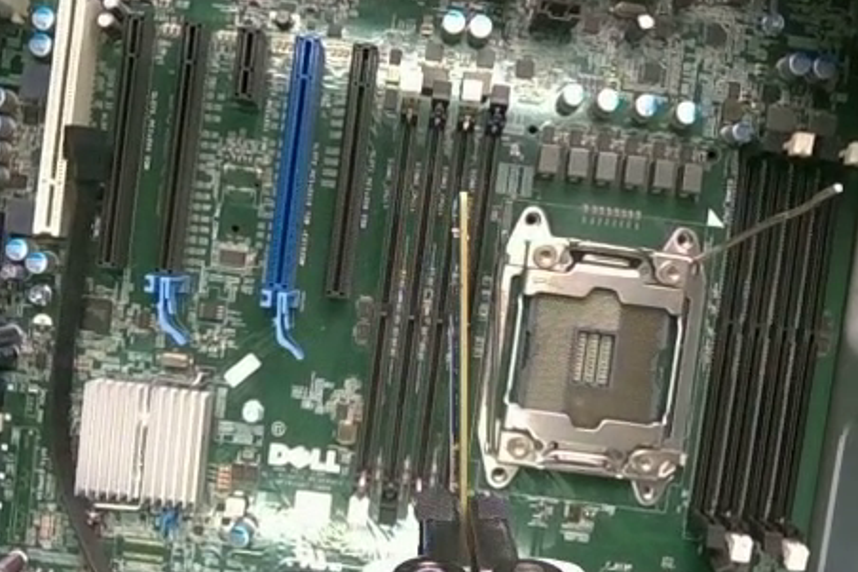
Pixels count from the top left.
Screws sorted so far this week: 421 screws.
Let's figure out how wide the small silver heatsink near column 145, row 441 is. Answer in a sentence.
It's about 46 mm across.
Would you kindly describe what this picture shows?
It shows a green computer motherboard seen from above, with an empty processor socket, long dark slots, a blue slot and a silver heatsink, while a dark gripper at the bottom edge reaches over it.
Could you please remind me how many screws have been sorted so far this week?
So far this week, 421 screws have been sorted.
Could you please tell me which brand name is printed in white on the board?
The white lettering on the board reads DELL.
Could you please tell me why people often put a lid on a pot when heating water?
A lid keeps the heat in, so the water boils sooner.
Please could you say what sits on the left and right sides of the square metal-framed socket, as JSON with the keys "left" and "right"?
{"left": "long dark memory slots", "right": "long dark memory slots"}
